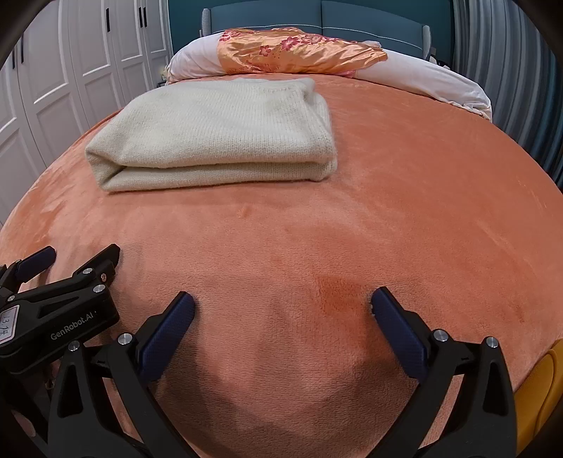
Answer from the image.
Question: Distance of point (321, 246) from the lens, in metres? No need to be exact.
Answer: 0.12 metres

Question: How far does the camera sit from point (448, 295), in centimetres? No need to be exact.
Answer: 10 centimetres

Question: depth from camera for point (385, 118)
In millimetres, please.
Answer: 300 millimetres

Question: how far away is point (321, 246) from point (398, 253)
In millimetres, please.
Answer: 49 millimetres

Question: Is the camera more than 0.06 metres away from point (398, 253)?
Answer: yes

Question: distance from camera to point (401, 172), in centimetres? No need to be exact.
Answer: 18 centimetres

